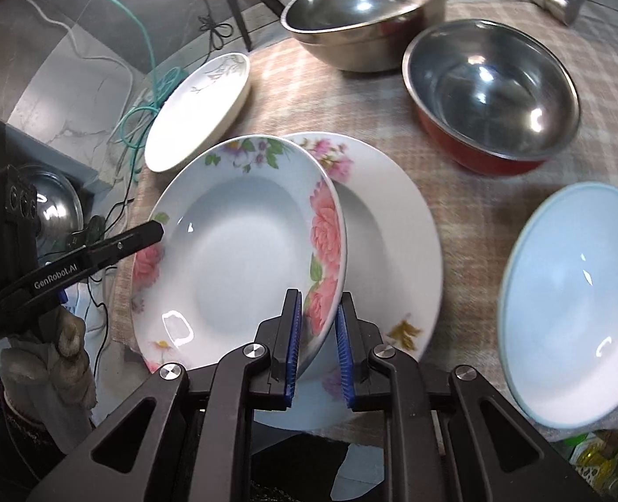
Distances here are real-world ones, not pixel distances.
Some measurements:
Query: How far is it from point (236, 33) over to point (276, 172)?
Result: Looks like 44.8 centimeters.
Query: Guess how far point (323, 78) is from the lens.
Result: Close to 22.5 centimeters.
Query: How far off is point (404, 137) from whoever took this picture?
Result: Around 17.7 centimeters.
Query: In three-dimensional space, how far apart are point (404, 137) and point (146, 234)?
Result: 20.6 centimeters
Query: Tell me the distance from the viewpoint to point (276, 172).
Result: It's 15.9 centimeters away.
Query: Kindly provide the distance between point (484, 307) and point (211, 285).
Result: They're about 17.9 centimeters apart.
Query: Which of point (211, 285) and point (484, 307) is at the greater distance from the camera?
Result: Point (211, 285) is deeper.
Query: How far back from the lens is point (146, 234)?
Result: I'd estimate 17.8 centimeters.
